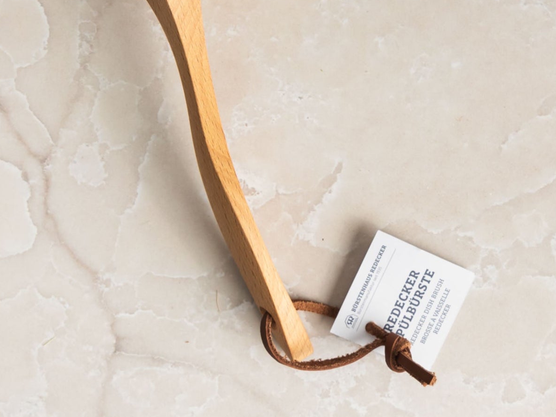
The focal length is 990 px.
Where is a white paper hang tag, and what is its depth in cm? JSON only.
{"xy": [404, 297], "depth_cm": 44.4}
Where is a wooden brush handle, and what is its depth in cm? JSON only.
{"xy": [188, 58], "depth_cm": 41.2}
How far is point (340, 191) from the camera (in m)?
0.444
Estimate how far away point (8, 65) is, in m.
0.430
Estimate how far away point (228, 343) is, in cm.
44.4
